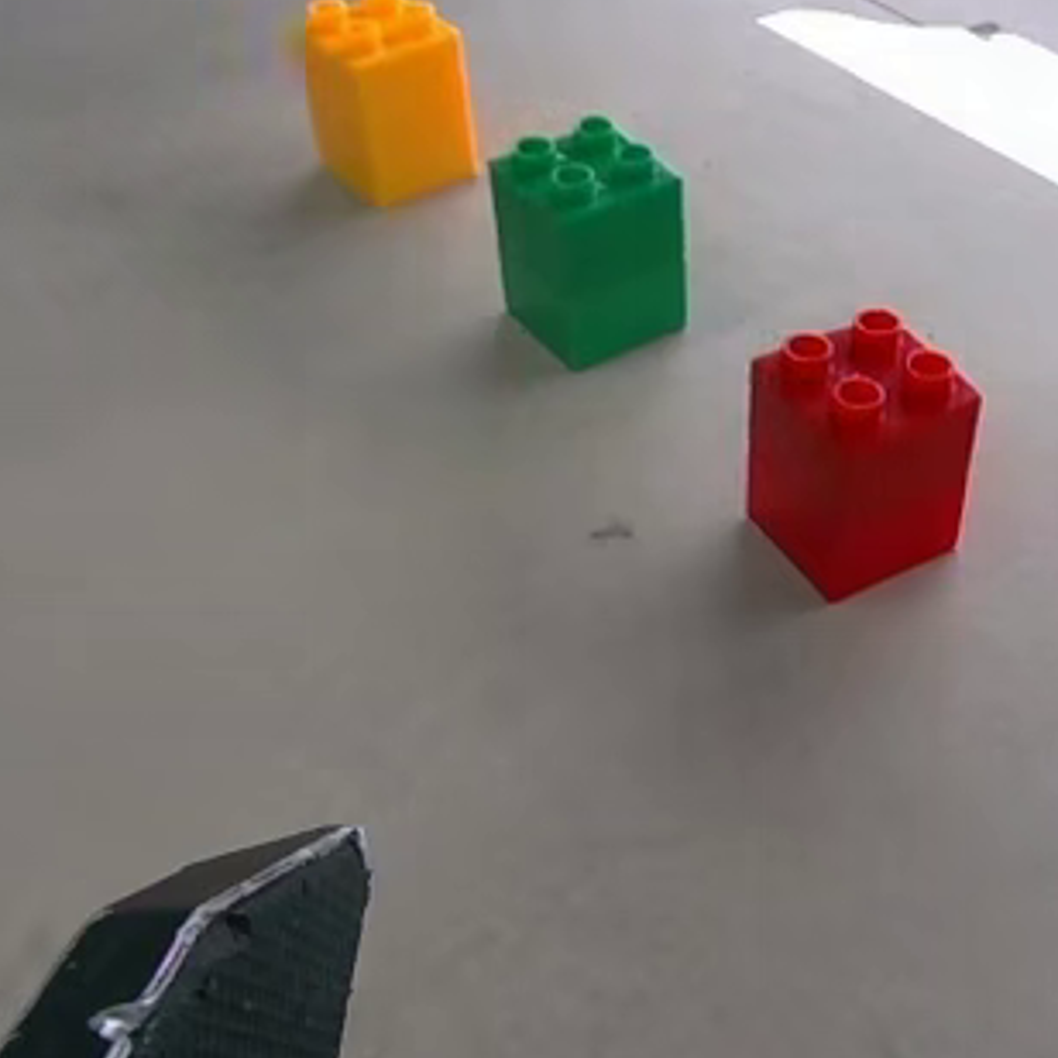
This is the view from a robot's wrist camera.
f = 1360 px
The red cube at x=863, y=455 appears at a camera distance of 21.5 cm.
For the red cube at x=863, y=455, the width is 3.8 cm.
